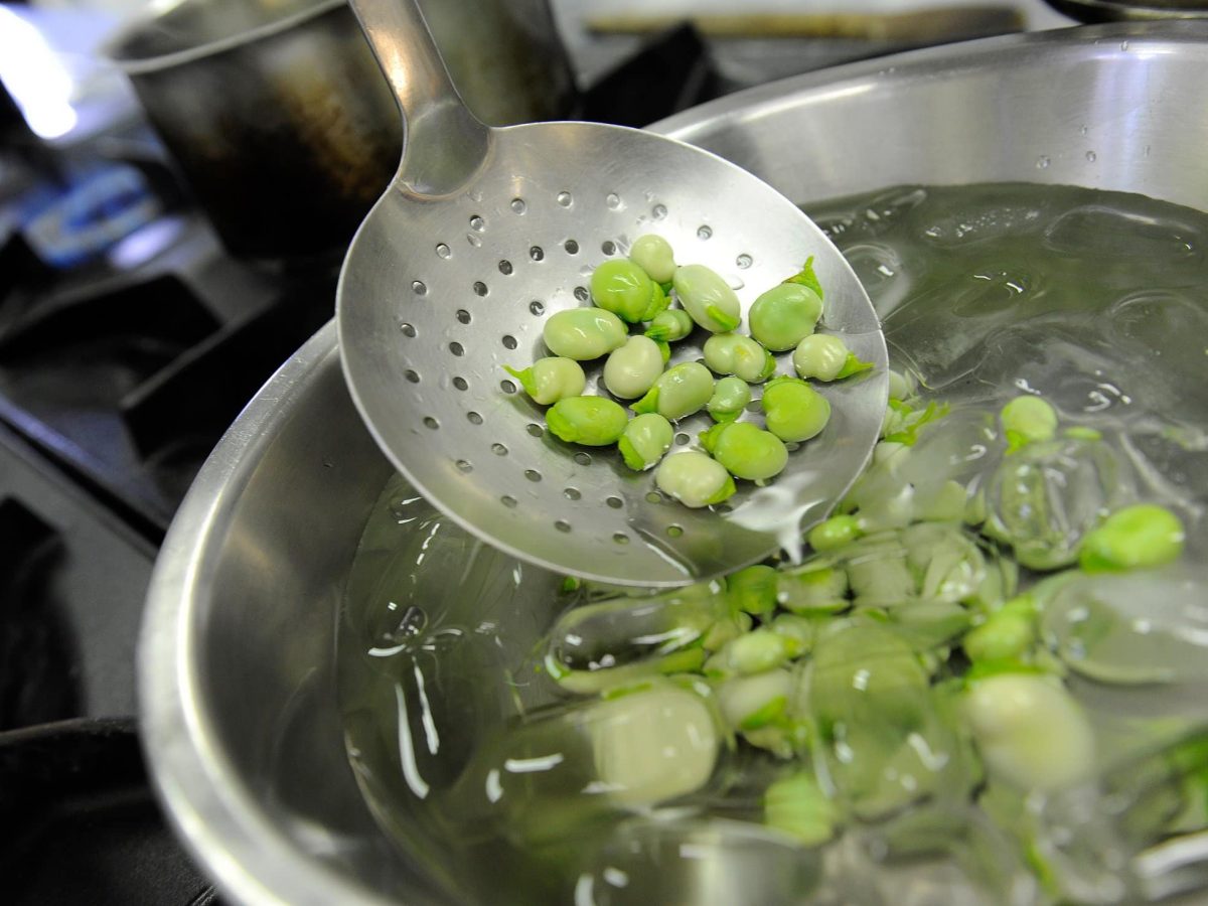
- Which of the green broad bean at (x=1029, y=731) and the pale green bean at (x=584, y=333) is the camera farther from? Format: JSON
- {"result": "pale green bean"}
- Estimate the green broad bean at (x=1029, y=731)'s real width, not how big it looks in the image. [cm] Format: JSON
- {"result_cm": 1.8}
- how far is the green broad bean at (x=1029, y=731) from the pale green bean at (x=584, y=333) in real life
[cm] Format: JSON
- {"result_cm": 11.4}
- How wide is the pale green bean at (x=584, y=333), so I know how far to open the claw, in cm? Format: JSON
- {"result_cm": 1.1}
